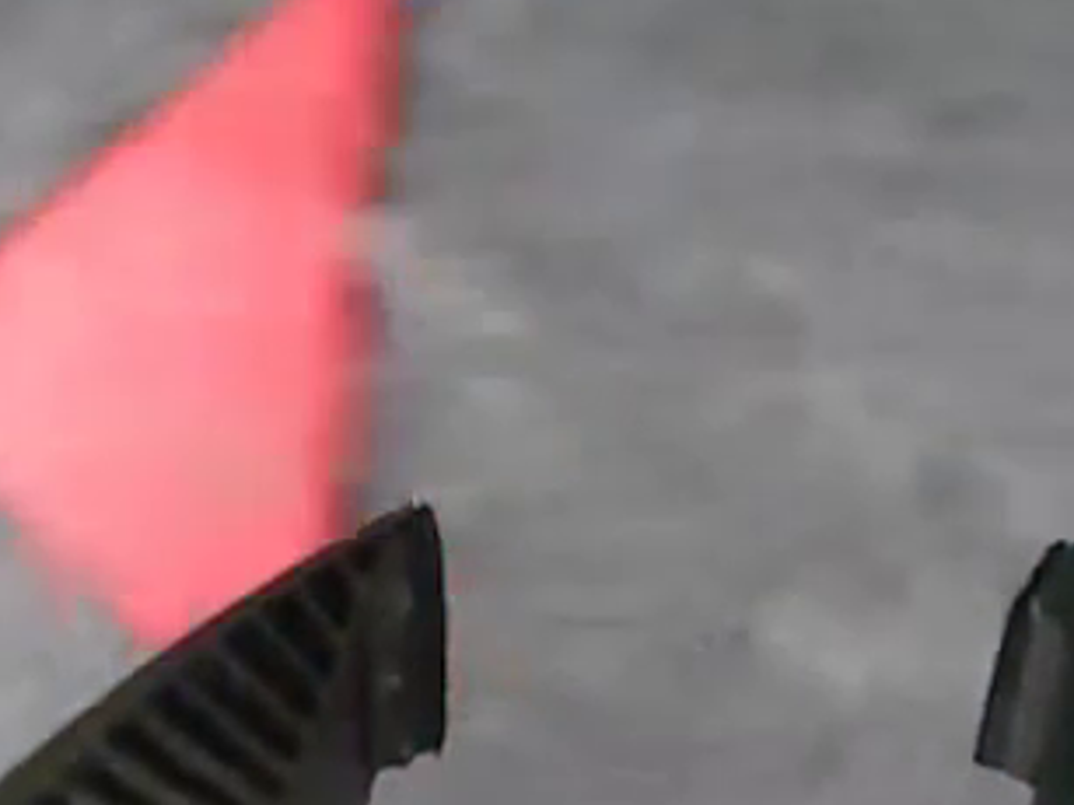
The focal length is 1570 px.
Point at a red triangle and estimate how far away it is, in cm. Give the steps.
Location: (141, 376)
Endpoints: (115, 140), (359, 415)
Size in pixels = sqrt((359 - 115)^2 + (415 - 140)^2) = 368 px
Physical size: about 3.9 cm
Depth = focal length * physical size / size in pixels = 1570 * 3.9 / 368 = 16.6 cm
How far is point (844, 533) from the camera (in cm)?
18.0
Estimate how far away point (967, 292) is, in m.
0.17
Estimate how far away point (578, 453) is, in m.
0.18
